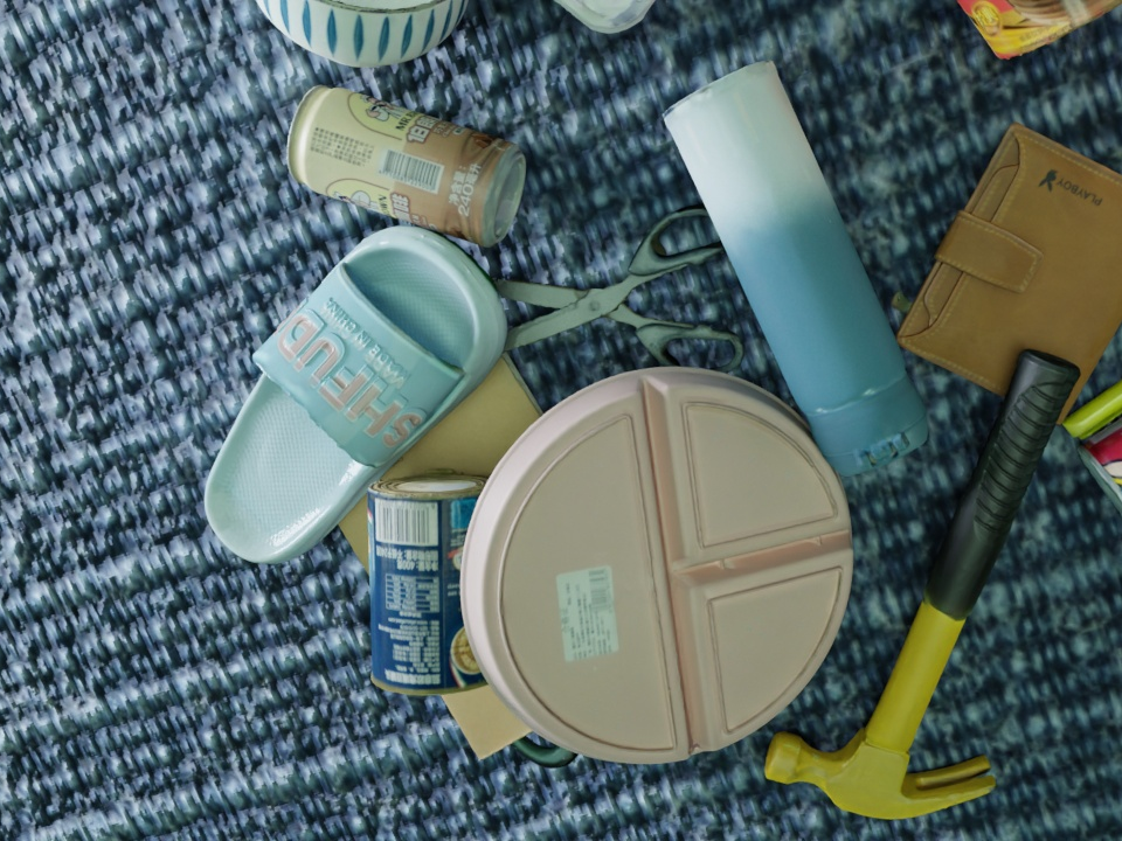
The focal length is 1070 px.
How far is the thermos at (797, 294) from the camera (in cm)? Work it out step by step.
Edge pixels: (713, 82), (891, 461)
Actual size across the line of sight ≈ 22.2 cm
Size in pixels = √((891 - 713)² + (461 - 82)²) = 419 px
Distance = focal length × actual size / size in pixels = 1070 × 22.2 / 419 = 56.7 cm
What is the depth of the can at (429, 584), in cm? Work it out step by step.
Edge pixels: (426, 476), (425, 694)
Actual size across the line of sight ≈ 12.2 cm
Size in pixels = √((426 - 425)² + (694 - 476)²) = 218 px
Distance = focal length × actual size / size in pixels = 1070 × 12.2 / 218 = 59.9 cm
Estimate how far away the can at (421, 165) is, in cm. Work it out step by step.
Edge pixels: (290, 126), (521, 201)
Actual size across the line of sight ≈ 13.2 cm
Size in pixels = √((521 - 290)² + (201 - 126)²) = 243 px
Distance = focal length × actual size / size in pixels = 1070 × 13.2 / 243 = 58.1 cm
